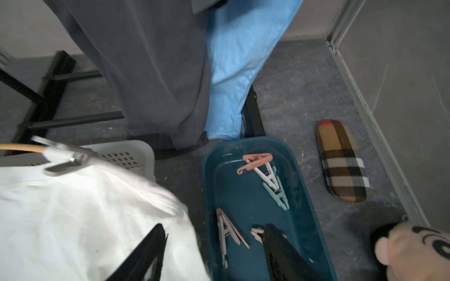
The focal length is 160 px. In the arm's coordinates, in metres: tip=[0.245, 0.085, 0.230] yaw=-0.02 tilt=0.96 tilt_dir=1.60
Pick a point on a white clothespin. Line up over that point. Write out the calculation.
White clothespin: at (227, 229)
Spot straight below the gripper: (225, 232)
Gap right in the picture ≈ 0.003 m
Gap up in the picture ≈ 0.003 m
Picture right, in the arm's axes = (cos(yaw), sin(yaw)) = (cos(-0.02), sin(-0.02)) = (1.000, -0.020)
Picture up, in the arm's axes = (-sin(yaw), cos(yaw)) = (0.020, 1.000)
Move = gap right · picture right + gap up · picture up = 0.003 · (1.000, -0.020) + 0.003 · (0.020, 1.000) = (0.003, 0.003) m
Goal = tip + move = (0.245, 0.085) + (0.003, 0.003) = (0.248, 0.088) m
Distance to move = √(0.003² + 0.003²) = 0.004 m
Lined up already (within 0.02 m)? 0.004 < 0.02, so yes
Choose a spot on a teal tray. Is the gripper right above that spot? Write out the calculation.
Teal tray: at (233, 192)
Spot straight below the gripper: (225, 232)
Gap right in the picture ≈ 0.016 m
Gap up in the picture ≈ 0.065 m
Picture right, in the arm's axes = (cos(yaw), sin(yaw)) = (cos(-0.02), sin(-0.02)) = (1.000, -0.020)
Picture up, in the arm's axes = (-sin(yaw), cos(yaw)) = (0.020, 1.000)
Move = gap right · picture right + gap up · picture up = 0.016 · (1.000, -0.020) + 0.065 · (0.020, 1.000) = (0.017, 0.065) m
Goal = tip + move = (0.245, 0.085) + (0.017, 0.065) = (0.262, 0.150) m
Distance to move = √(0.017² + 0.065²) = 0.067 m
Lined up (within 0.02 m)? 0.067 ≥ 0.02, so no
